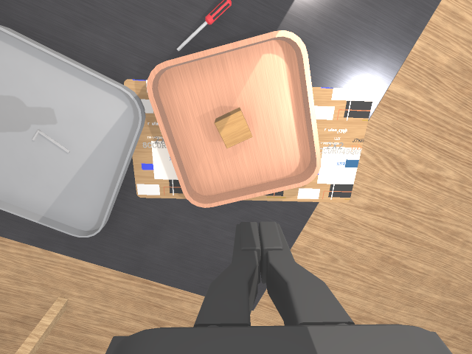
**Which side would I find the tray at (74,122) on relative to my fingers, left or right?**
left

**Want to know: the surface at (233,22) or the block, nearer the gripper tips?**
the block

**What's the left-right and up-down distance between where the gripper is pointing and the screwdriver?**
left: 49 millimeters and up: 152 millimeters

**Does the end effector need a leftward or rightward shift to align with the tray at (264,105)?**
right

**hmm, the surface at (277,23)... left of my hand or right?**
right

**Please estimate the fingertips' distance from the surface at (67,79).**
around 440 millimeters

**How much higher or lower than the tool line is the tray at (264,105), as seen by the wrist camera?**
up: 27 millimeters

